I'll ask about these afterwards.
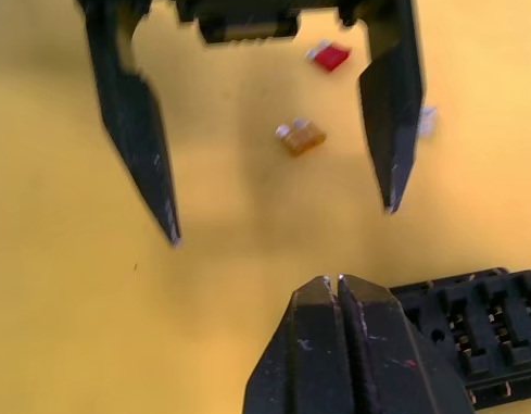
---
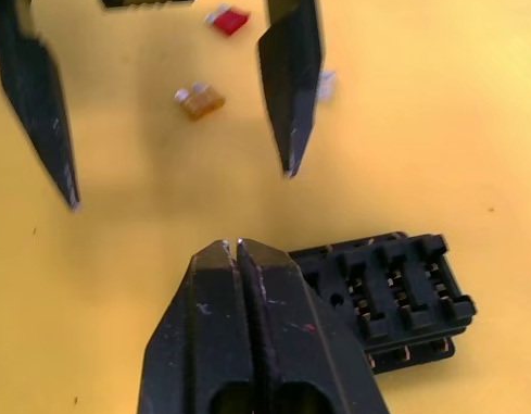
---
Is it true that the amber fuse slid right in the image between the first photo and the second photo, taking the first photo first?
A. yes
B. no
B
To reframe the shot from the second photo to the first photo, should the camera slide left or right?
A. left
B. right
A
